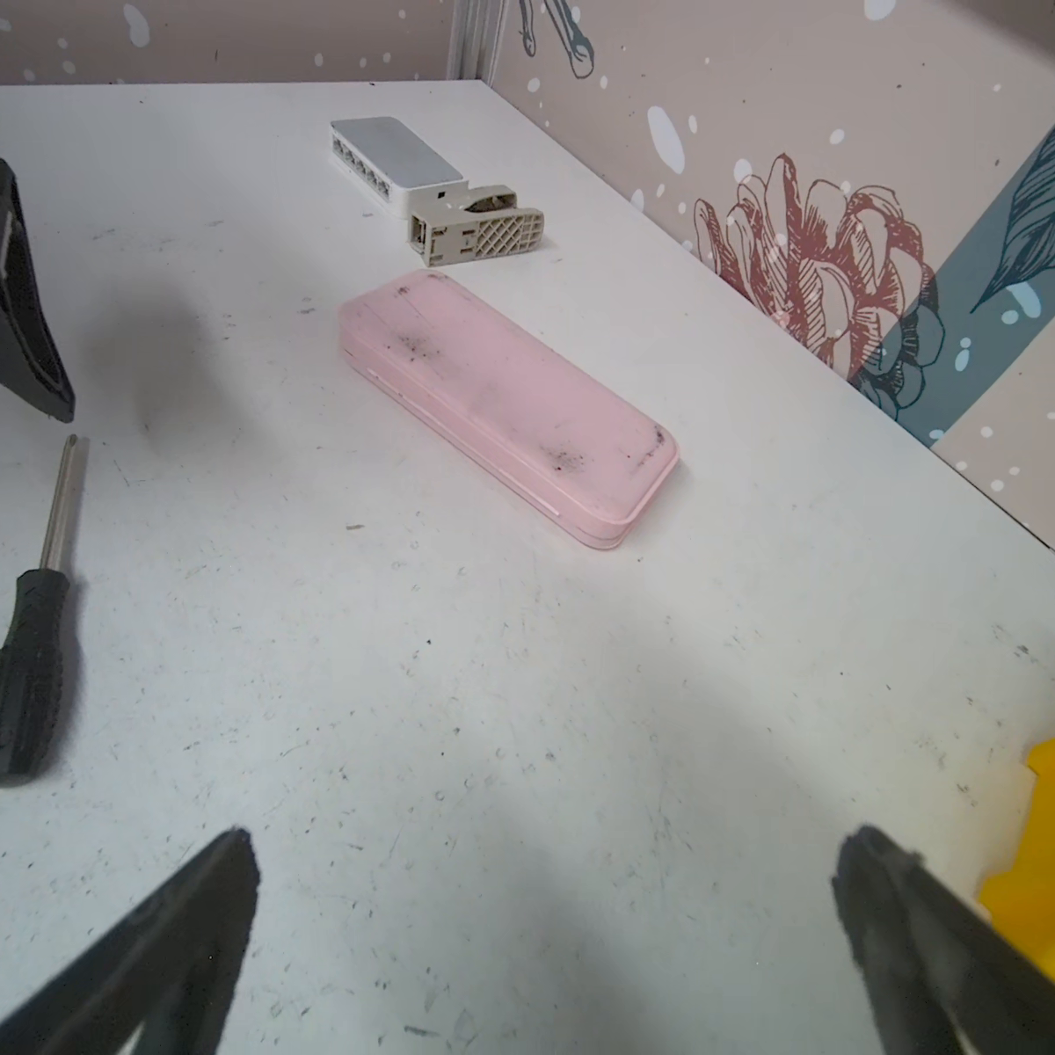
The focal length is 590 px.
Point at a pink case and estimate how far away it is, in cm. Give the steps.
Location: (539, 423)
Edge pixels: (357, 297), (648, 502)
Span in pixels = sqrt((648 - 357)^2 + (502 - 297)^2) = 356 px
Real span ≈ 20.0 cm
Depth = focal length * real span / span in pixels = 590 * 20.0 / 356 = 33.1 cm
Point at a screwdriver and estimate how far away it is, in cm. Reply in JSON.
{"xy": [23, 683], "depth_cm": 20.2}
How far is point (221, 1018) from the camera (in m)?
0.084
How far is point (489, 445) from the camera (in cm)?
31.6
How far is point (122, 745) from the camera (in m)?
0.213
